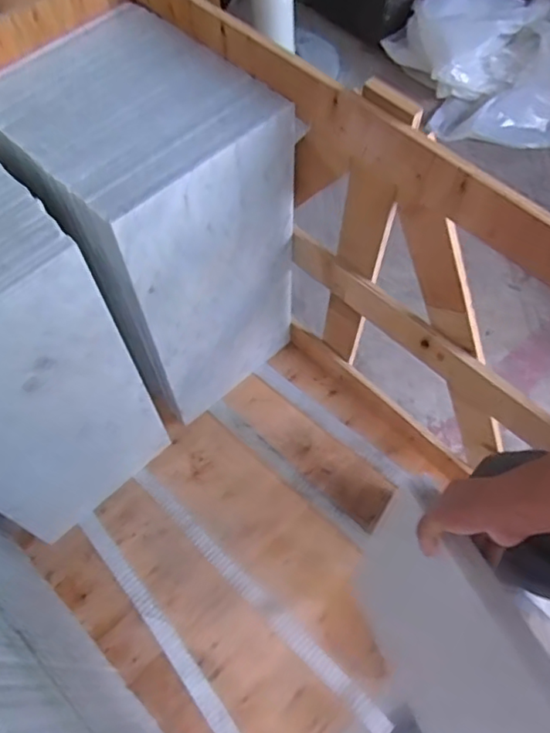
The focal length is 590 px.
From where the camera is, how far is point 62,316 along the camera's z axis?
76.3cm

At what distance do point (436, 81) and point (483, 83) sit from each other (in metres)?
0.14

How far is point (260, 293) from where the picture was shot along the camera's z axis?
1155 mm

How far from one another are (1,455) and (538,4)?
2034 mm

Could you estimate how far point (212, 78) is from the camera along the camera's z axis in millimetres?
852

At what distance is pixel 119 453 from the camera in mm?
1115

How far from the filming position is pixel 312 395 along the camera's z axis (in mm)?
1294

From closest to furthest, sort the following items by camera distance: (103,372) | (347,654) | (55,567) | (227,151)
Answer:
1. (227,151)
2. (103,372)
3. (347,654)
4. (55,567)

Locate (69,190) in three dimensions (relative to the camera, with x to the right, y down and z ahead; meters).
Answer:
(-0.258, -0.221, 0.747)

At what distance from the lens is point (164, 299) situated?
0.90 m

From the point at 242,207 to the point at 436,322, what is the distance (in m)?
0.34

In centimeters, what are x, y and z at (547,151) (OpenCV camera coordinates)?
(82.0, -64.6, 183.2)

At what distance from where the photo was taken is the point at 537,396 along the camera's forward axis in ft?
4.65

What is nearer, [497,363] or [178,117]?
[178,117]

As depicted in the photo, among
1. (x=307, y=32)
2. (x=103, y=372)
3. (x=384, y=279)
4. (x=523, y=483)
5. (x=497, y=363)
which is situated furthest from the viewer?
(x=307, y=32)

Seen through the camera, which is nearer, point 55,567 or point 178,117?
point 178,117

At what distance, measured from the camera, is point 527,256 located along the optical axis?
0.69 meters

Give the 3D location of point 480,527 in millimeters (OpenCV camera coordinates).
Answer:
(188, 149, 545)

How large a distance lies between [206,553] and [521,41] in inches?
69.67

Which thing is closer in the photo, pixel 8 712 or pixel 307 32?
pixel 8 712

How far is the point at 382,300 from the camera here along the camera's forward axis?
98.4 cm

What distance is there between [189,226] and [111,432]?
1.391 feet

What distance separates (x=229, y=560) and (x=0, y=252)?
27.12 inches
